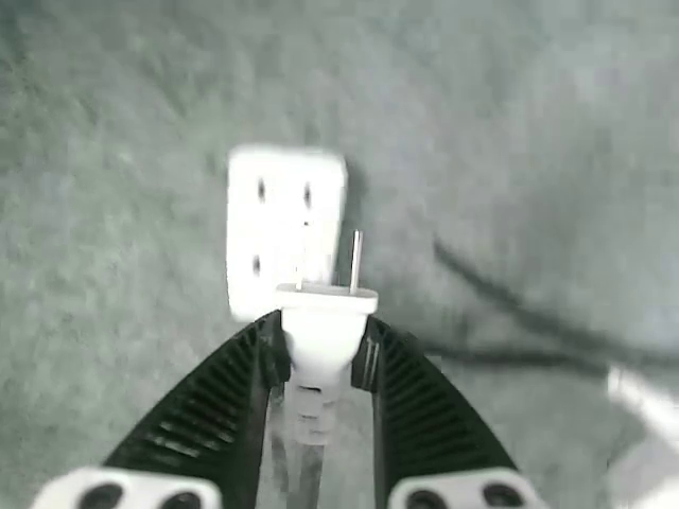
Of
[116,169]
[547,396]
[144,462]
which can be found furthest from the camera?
[547,396]

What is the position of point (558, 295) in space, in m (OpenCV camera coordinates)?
(0.065, 0.013, 0.150)

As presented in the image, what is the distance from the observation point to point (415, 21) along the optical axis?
0.383 ft

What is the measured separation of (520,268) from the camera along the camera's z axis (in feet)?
0.481

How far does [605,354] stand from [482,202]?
7.0 centimetres

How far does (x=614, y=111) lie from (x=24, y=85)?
0.159 metres

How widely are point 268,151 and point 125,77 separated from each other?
0.043 metres

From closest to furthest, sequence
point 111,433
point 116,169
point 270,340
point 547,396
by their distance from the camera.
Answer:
1. point 270,340
2. point 116,169
3. point 547,396
4. point 111,433

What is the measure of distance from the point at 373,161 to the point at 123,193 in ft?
0.252

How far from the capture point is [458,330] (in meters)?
0.159

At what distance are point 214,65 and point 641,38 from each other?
106 millimetres

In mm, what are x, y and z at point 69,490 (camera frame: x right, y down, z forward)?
(-41, 35, 71)

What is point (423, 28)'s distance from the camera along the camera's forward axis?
117mm

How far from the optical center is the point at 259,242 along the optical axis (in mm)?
137

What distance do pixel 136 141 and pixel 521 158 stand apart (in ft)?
0.355

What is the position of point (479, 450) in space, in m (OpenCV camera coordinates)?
(0.023, 0.034, 0.084)

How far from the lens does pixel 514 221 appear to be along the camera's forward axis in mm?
139

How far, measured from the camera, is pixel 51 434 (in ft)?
0.657

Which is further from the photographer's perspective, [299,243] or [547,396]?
[547,396]

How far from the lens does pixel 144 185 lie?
0.144 metres

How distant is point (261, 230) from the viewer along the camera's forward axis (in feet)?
0.445

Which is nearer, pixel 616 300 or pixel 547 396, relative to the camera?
pixel 616 300

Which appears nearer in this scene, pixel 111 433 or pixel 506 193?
pixel 506 193
